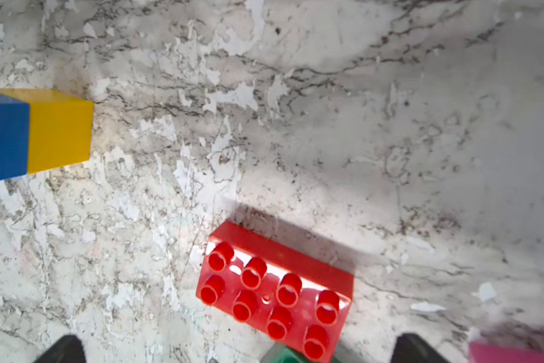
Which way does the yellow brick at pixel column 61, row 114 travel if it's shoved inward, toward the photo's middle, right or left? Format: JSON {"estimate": "right"}
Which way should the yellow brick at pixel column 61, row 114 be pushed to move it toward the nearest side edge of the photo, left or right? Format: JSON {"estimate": "left"}
